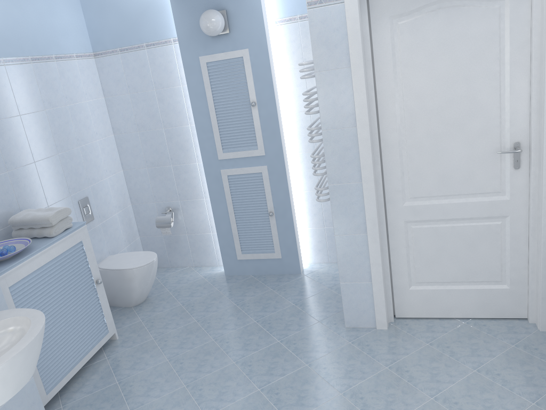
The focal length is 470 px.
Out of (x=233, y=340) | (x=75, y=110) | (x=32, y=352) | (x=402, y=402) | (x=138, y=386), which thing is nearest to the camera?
(x=32, y=352)

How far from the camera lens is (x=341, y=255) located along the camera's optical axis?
118 inches

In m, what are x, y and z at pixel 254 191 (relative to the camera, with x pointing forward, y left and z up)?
(3.89, 0.16, 0.11)

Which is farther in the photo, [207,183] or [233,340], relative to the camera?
[207,183]

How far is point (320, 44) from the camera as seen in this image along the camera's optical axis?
8.59ft

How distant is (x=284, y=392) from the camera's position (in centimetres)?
266

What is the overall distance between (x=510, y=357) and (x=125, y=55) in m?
3.59

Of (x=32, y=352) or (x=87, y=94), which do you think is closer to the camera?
(x=32, y=352)

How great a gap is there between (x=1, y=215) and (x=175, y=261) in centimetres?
178

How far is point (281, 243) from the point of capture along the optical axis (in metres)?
3.99

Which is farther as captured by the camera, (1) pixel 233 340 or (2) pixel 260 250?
(2) pixel 260 250

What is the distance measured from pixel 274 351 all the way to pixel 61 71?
2.65 metres

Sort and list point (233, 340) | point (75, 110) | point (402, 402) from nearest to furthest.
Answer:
1. point (402, 402)
2. point (233, 340)
3. point (75, 110)

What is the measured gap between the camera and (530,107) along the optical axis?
2.55m

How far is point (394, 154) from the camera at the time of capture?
9.27ft

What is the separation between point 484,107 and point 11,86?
3012 mm

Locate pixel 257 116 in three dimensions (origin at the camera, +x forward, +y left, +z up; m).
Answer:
(3.67, 0.12, 0.68)

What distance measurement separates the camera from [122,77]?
4.07 metres

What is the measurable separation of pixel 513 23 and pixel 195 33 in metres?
2.18

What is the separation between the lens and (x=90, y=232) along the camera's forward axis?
3.89 m

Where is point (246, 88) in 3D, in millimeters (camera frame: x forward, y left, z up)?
(3625, 202, 889)

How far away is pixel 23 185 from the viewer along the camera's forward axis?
10.6 ft

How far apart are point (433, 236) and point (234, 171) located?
1.68m
